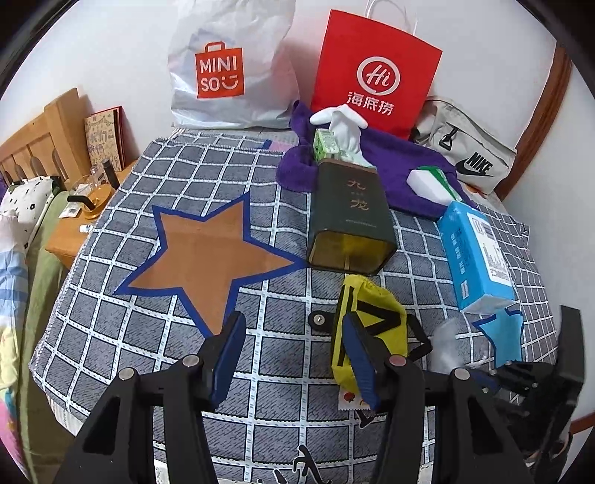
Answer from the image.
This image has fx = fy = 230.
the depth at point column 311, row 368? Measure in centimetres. 18.1cm
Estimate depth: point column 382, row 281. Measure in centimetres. 24.3cm
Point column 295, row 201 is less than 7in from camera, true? no
